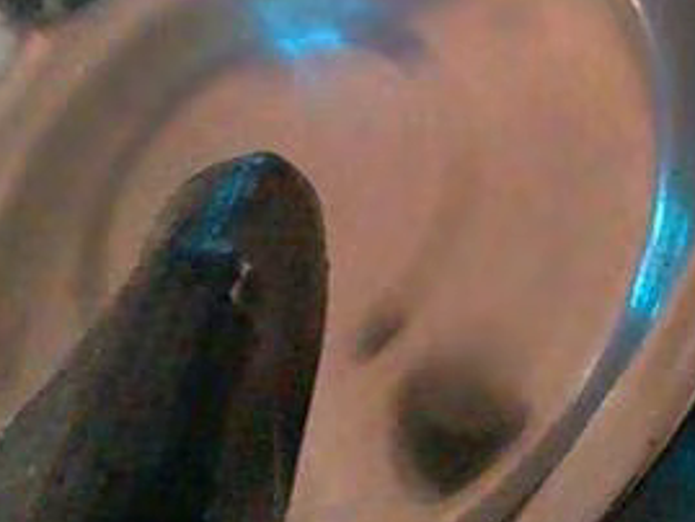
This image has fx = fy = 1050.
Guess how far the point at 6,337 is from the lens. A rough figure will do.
It's roughly 169 millimeters from the lens.
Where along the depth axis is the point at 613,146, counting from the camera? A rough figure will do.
It's roughly 116 millimeters from the lens.
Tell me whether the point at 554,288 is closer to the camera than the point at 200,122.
Yes.
